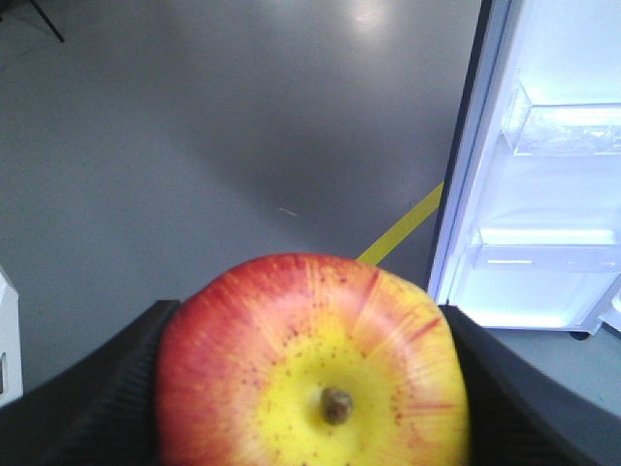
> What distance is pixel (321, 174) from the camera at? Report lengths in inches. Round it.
approximately 63 in
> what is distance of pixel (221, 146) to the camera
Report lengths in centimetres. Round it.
approximately 173 cm
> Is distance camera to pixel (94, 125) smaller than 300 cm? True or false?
true
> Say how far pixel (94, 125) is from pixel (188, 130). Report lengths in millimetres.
approximately 382 mm
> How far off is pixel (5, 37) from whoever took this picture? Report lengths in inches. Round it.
approximately 95 in
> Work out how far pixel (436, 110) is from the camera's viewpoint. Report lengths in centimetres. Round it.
approximately 177 cm
